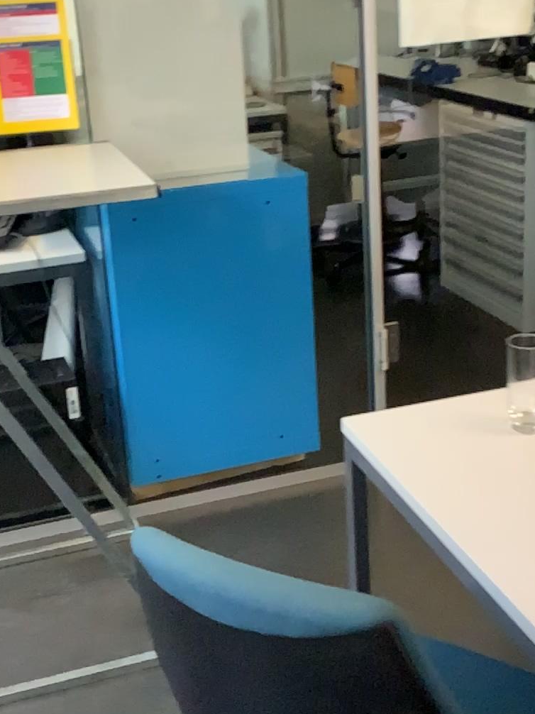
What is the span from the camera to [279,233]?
3.18 meters

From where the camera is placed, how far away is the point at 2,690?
8.23 feet

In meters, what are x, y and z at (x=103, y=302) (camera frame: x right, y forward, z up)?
(-0.44, 3.04, 0.15)

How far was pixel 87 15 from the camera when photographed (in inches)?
110

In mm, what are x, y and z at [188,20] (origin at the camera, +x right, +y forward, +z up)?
(-206, 2885, 880)

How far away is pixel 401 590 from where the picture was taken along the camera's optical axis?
2980 millimetres

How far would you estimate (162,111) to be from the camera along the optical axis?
2.94 meters

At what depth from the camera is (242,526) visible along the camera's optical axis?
3.16 m

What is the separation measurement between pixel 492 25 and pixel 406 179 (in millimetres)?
1758

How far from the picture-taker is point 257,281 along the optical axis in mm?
3194

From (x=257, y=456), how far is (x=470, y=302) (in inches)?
68.1

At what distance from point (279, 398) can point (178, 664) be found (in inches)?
79.7

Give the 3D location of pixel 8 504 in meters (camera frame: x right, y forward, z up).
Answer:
(-0.72, 3.15, -0.41)

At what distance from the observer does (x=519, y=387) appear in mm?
2032

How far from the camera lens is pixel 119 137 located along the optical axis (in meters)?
2.93
